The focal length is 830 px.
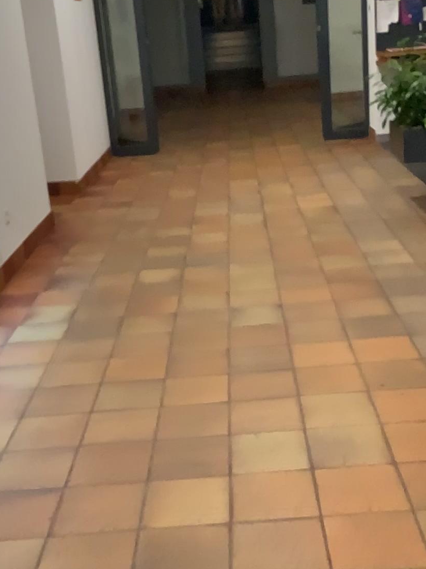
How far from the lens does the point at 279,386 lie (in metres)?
3.08

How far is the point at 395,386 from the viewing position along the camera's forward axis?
2985mm

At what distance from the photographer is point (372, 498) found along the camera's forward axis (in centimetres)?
234

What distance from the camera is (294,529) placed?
7.36ft

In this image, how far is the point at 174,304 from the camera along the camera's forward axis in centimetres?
401

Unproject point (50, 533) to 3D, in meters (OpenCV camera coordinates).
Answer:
(-0.44, 0.68, 2.32)

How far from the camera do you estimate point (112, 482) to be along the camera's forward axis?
8.32 feet

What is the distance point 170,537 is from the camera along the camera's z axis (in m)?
2.26

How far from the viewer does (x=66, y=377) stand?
3301mm

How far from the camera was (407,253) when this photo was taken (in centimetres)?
444

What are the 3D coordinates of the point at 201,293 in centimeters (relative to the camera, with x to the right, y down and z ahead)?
(-6, 4, 414)

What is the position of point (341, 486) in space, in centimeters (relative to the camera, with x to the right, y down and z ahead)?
(37, 58, 241)
